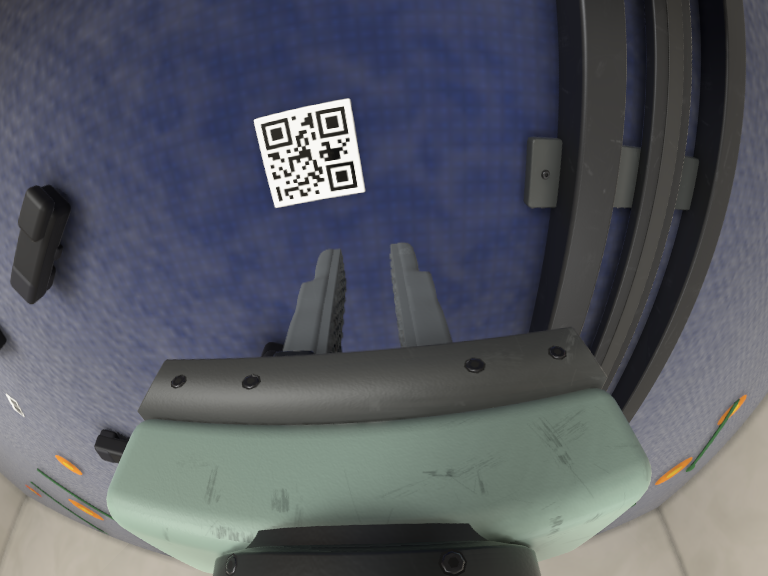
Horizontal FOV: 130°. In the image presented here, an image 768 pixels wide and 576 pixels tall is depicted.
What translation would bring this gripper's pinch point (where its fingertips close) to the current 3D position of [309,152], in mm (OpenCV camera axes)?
(-49, -91, 75)

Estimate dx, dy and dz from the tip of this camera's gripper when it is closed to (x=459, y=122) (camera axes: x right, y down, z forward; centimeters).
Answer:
(6.6, -11.5, 6.9)

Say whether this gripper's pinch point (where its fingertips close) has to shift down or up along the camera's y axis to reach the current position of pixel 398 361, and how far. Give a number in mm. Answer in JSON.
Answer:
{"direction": "down", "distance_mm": 28}

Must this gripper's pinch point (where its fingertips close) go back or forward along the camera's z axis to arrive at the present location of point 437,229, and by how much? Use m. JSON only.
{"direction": "forward", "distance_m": 0.118}

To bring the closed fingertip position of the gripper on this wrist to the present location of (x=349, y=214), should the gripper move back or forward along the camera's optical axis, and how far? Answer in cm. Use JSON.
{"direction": "forward", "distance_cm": 10.7}

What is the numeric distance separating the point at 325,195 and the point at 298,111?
7.0 centimetres

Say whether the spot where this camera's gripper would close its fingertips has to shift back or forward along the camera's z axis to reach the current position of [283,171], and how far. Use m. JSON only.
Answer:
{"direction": "forward", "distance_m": 0.081}

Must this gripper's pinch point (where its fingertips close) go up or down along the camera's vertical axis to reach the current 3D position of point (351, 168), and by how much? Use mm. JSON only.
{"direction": "up", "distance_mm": 80}

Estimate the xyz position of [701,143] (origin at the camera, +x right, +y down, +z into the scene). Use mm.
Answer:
(332, -151, 218)

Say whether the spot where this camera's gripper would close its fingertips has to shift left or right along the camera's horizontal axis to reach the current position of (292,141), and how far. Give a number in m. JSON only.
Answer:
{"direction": "left", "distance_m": 0.061}

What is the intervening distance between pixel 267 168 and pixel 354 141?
7.1cm

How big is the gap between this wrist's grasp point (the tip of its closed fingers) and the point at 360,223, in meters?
0.12

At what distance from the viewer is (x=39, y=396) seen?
1.358ft

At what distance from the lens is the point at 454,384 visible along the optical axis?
6.7 centimetres

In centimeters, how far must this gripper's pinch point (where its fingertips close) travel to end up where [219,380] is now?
10.3

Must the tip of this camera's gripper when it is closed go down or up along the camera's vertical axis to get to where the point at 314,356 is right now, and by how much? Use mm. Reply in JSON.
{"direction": "down", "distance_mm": 28}

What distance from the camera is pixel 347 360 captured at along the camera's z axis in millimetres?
76

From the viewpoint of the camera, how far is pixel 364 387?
0.07 metres

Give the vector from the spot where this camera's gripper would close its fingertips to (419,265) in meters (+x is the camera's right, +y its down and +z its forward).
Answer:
(0.039, -0.008, 0.135)

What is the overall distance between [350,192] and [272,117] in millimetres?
85
